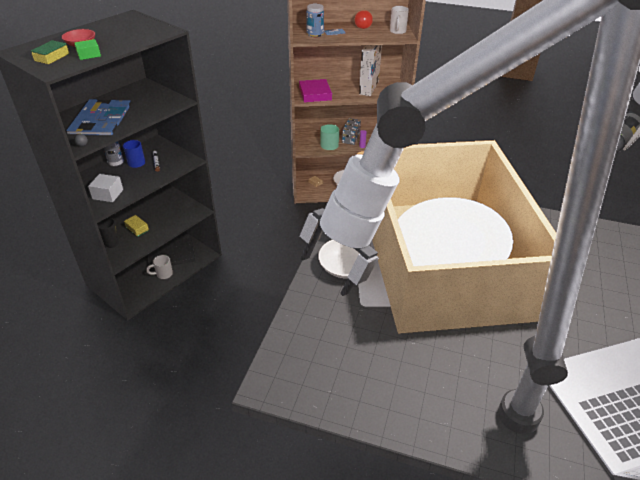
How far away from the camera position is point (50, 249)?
2.558 m

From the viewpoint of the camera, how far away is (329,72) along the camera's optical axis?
263.1 centimetres

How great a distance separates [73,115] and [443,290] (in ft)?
5.048

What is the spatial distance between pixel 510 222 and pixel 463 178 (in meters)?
0.184

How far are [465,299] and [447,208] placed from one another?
0.279 metres

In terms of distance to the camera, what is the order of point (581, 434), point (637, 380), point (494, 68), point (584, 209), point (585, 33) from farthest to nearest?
point (585, 33), point (637, 380), point (581, 434), point (584, 209), point (494, 68)

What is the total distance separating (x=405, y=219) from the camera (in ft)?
3.972

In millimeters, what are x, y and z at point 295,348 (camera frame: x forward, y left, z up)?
(1029, 46, -205)

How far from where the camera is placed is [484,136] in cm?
336.0

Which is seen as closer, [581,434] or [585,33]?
[581,434]

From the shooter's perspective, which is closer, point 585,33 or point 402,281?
point 402,281

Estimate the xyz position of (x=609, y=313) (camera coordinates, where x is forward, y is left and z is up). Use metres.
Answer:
(1.103, -0.585, -0.149)

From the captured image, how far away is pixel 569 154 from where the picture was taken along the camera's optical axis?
10.561 feet

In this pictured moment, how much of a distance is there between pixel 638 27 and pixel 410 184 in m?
0.839

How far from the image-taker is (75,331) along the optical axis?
2.200 meters

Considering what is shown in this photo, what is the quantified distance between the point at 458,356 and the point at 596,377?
0.241 metres

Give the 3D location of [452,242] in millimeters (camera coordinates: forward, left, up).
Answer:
(1160, -282, -5)

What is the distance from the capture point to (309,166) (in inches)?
117.42

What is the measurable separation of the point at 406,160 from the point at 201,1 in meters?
4.555

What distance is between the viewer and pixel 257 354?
1018 millimetres

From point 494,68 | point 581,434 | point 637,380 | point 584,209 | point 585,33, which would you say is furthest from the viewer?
point 585,33

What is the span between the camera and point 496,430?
90.9 centimetres
